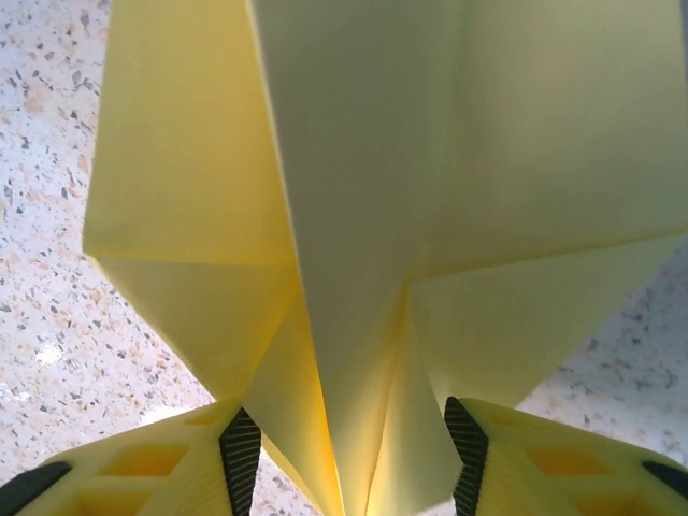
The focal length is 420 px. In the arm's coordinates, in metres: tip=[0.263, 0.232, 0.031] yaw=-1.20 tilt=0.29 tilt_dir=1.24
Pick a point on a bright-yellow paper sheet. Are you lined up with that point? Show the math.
Bright-yellow paper sheet: pixel (496, 215)
Going straight down, the gripper lands at: (370, 365)
Gap right in the picture ≈ 0.031 m
Gap up in the picture ≈ 0.041 m
Picture right, in the arm's axes = (cos(yaw), sin(yaw)) = (cos(-1.20), sin(-1.20)) = (0.362, -0.932)
Picture up, in the arm's axes = (-sin(yaw), cos(yaw)) = (0.932, 0.362)
Move = gap right × picture right + gap up × picture up = 0.031 × (0.362, -0.932) + 0.041 × (0.932, 0.362) = (0.049, -0.014) m
Target = tip + move = (0.263, 0.232) + (0.049, -0.014) = (0.312, 0.218) m
Length of the move = √(0.049² + (-0.014)²) = 0.051 m
Lined up (within 0.02 m)? 0.051 ≥ 0.02, so no
